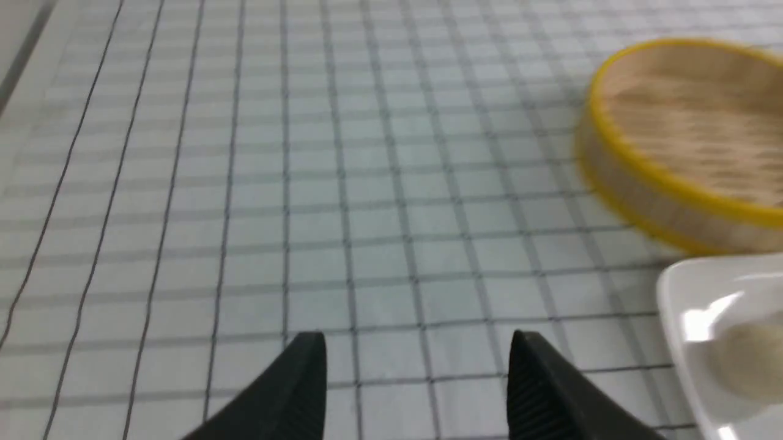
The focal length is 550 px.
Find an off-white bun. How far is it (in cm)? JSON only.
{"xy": [749, 346], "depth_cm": 33.5}
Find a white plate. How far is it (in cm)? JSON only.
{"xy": [719, 292], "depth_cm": 39.2}
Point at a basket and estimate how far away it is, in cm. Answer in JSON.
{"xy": [681, 129], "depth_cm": 47.4}
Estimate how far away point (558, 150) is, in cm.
50.2
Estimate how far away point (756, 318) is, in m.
0.380
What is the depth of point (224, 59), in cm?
58.0
